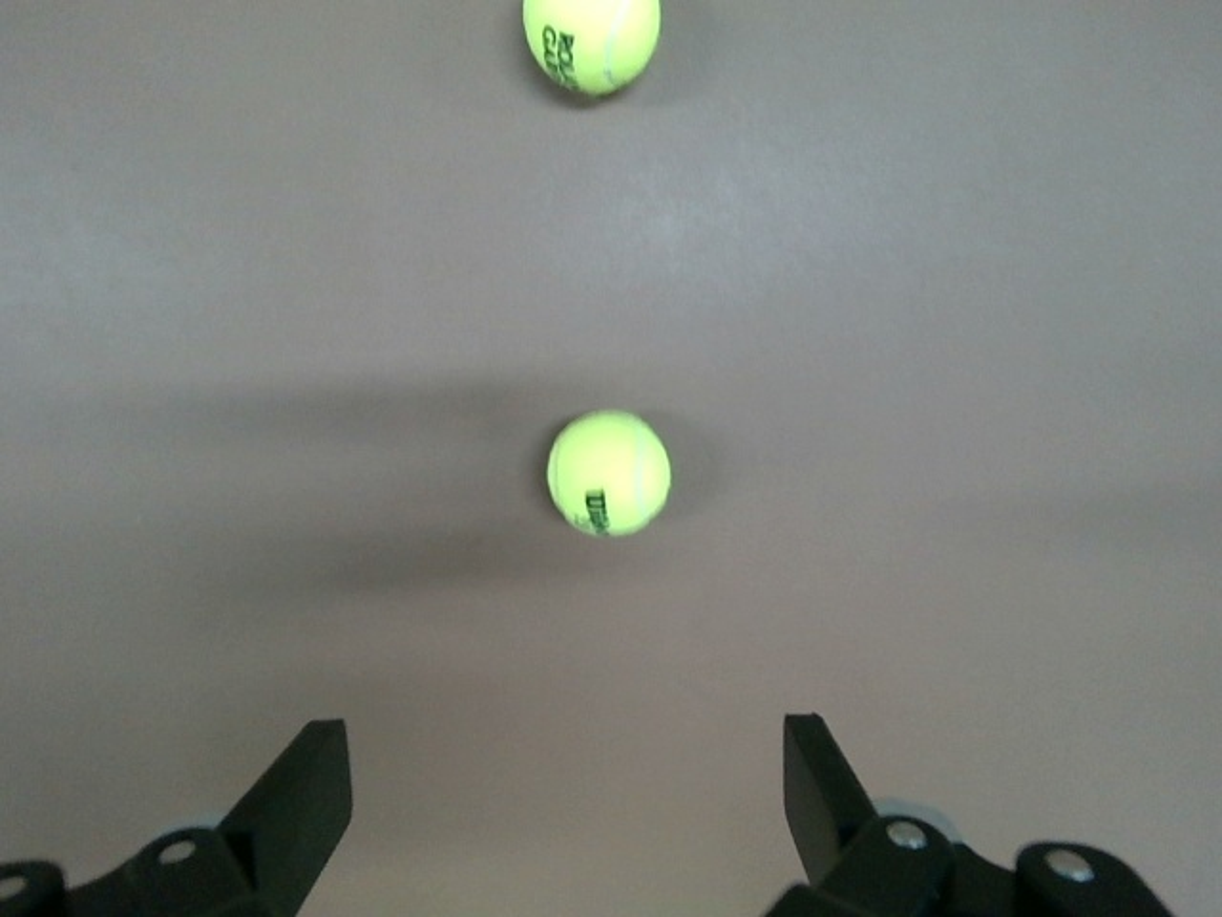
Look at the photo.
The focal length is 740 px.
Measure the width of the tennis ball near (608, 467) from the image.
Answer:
About 6.5cm.
